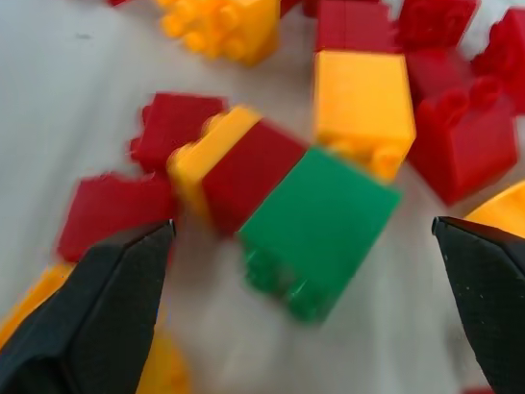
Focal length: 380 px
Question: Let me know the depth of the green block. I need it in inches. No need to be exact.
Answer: 4

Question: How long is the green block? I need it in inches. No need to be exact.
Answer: 2

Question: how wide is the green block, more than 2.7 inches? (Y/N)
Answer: N

